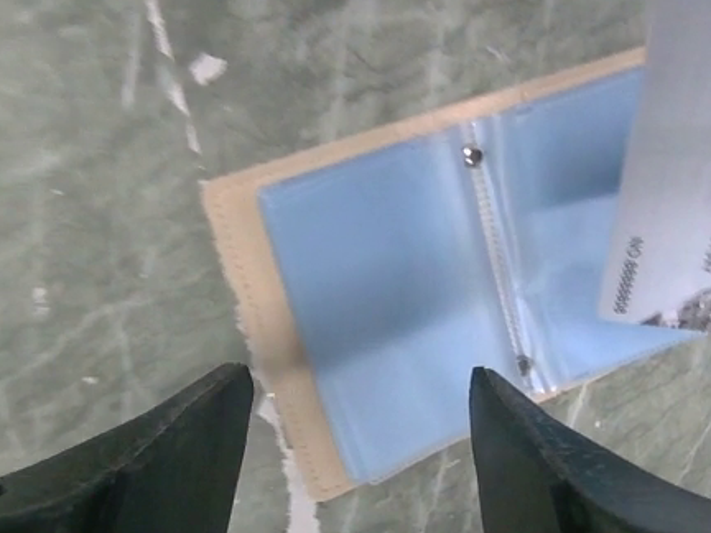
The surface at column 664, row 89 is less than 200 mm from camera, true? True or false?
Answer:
true
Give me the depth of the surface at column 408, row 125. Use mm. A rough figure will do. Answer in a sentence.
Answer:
It's 193 mm away.
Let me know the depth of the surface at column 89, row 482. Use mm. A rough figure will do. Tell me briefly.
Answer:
Roughly 77 mm.
